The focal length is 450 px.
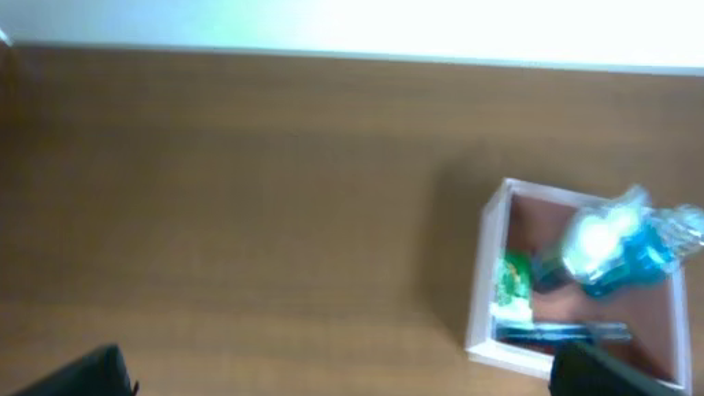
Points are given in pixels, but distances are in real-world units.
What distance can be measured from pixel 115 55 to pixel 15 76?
0.155 m

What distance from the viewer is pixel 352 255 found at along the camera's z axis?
0.572 metres

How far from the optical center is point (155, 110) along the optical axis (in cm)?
66.7

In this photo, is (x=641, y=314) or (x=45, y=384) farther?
(x=641, y=314)

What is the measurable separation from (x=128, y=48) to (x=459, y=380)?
697mm

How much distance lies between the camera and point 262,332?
53.0cm

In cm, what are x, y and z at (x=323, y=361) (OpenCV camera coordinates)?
(-3.3, 19.1, 51.7)

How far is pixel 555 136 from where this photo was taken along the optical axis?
0.654 m

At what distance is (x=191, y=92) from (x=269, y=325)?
378mm

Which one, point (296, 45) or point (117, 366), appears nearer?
point (117, 366)

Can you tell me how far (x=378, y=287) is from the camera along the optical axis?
0.555 m

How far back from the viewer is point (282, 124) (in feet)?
2.159

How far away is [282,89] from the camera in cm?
68.6

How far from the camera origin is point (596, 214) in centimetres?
45.6

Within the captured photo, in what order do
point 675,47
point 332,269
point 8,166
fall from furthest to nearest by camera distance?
point 675,47, point 8,166, point 332,269

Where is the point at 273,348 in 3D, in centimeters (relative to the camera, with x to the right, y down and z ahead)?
(-9.3, 17.9, 52.1)

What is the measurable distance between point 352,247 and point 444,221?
12.8 centimetres

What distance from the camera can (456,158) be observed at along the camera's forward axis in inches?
25.05

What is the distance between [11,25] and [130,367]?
1.896 ft

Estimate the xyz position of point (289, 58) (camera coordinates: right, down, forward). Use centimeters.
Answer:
(-10.0, -22.2, 71.3)

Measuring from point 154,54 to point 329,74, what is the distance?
0.939 feet

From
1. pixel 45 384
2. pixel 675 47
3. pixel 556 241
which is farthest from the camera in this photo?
pixel 675 47
